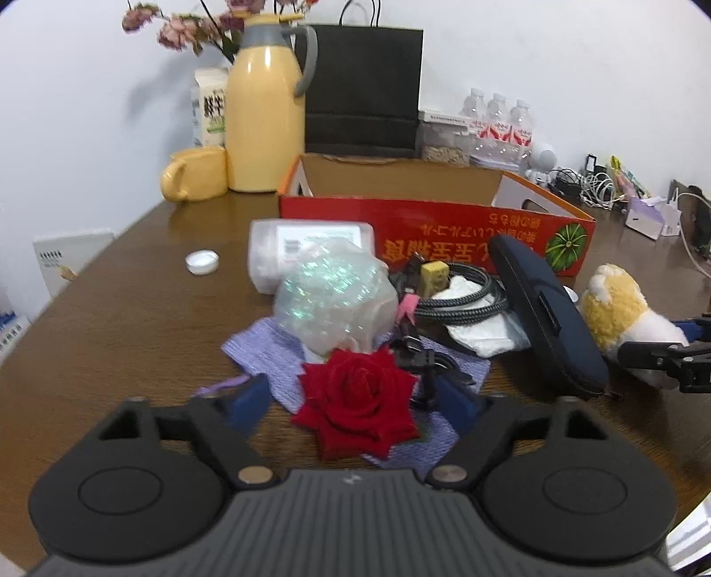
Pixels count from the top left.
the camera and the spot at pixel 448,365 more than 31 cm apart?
no
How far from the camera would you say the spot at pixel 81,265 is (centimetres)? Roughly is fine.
81 cm
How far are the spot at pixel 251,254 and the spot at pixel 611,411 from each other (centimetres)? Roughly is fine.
27 cm
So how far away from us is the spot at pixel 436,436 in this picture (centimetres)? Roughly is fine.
15 cm
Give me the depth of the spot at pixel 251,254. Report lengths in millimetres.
206 mm
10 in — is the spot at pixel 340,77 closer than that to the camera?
no
